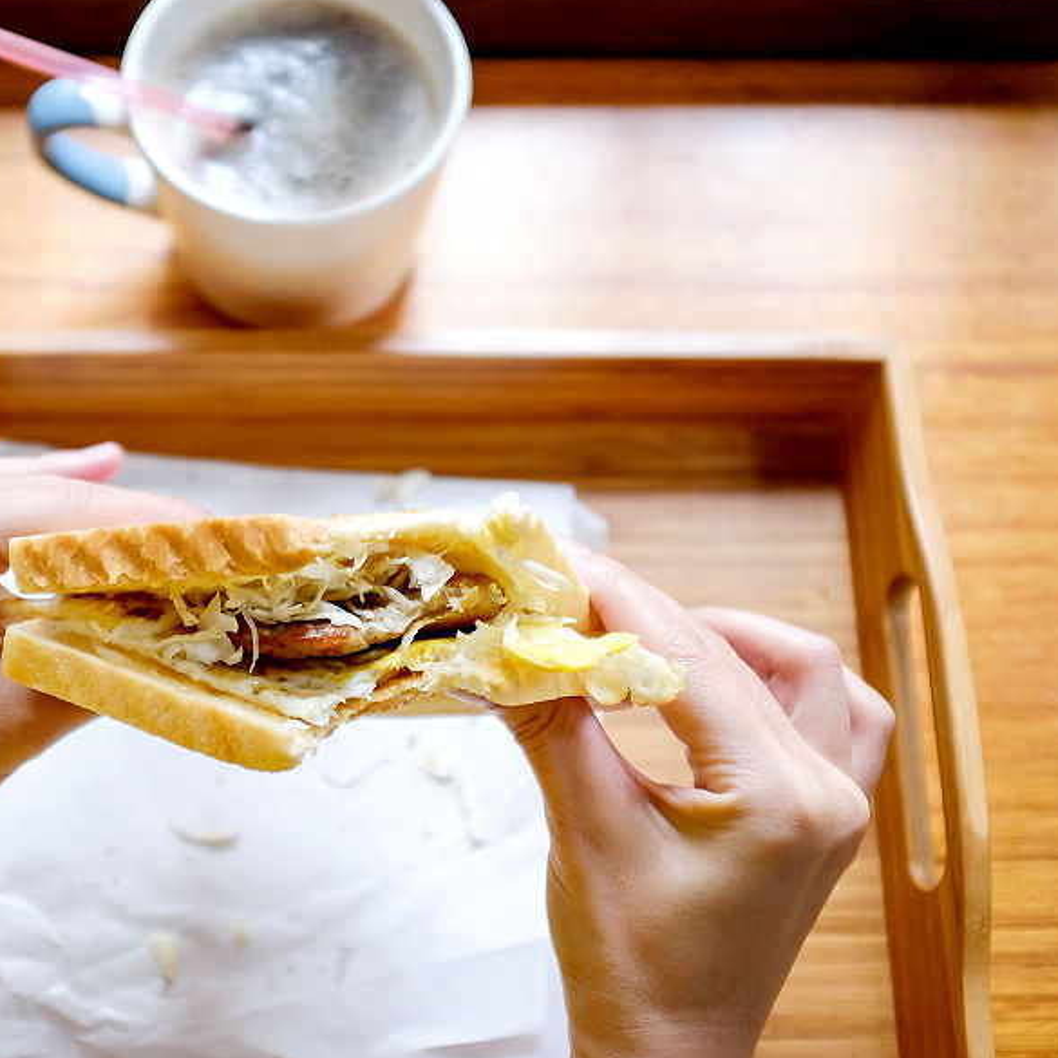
the white ceramic mug at [252, 241] to the sandwich at [306, 626] dist	113 mm
the sandwich long side	134 mm
Euclidean the pink drinking straw at [69, 69]–the meat patty at [375, 632]	168 mm
more distant: the sandwich or the white ceramic mug at [252, 241]	the white ceramic mug
